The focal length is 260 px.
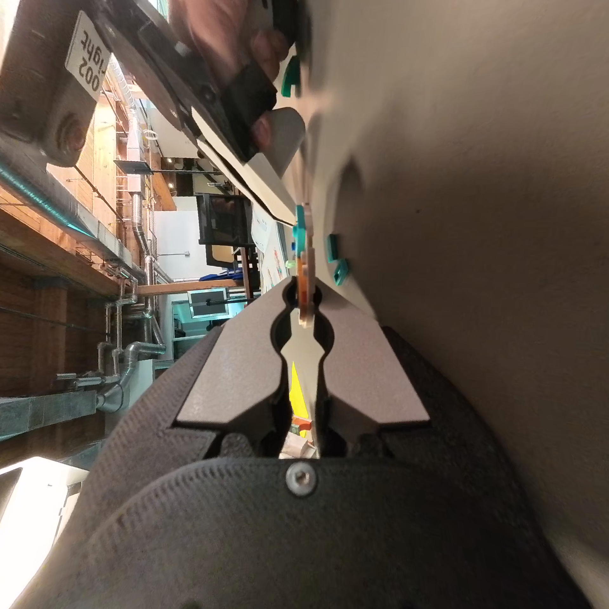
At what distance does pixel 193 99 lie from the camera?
0.139 m

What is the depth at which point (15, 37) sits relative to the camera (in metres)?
0.126

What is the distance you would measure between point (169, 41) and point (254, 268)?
235.3cm

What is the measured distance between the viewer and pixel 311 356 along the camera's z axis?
239mm

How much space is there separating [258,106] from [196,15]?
0.046m

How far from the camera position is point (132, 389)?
4.531 meters

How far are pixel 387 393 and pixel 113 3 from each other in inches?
8.44

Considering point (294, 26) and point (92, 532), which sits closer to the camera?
point (92, 532)

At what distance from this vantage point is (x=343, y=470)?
51mm

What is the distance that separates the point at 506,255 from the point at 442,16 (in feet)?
0.215

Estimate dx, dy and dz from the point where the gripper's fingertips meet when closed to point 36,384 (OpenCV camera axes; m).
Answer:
(-3.405, 1.036, 3.092)

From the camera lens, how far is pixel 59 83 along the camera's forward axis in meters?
0.137

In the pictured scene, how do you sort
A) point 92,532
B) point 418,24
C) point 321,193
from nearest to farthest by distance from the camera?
point 92,532
point 418,24
point 321,193

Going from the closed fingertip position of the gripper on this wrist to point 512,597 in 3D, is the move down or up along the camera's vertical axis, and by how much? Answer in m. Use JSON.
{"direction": "down", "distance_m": 0.058}

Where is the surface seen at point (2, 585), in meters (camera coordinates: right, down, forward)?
(-0.470, 0.436, 0.397)

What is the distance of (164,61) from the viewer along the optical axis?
129mm

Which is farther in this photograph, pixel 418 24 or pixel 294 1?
pixel 294 1

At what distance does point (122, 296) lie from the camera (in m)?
4.658

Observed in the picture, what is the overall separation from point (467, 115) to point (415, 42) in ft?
0.117

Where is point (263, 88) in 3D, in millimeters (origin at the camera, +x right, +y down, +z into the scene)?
(-26, -133, 157)

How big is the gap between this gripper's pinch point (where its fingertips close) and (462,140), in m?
0.100

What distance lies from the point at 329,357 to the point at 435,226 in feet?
0.167

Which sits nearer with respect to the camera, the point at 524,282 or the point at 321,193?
the point at 524,282

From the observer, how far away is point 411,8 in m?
0.076

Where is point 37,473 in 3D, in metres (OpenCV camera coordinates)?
(-0.477, 0.302, 0.457)

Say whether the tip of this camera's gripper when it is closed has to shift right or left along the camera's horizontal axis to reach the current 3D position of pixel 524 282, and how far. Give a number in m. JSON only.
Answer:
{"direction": "right", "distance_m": 0.046}

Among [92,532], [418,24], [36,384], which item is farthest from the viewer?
[36,384]
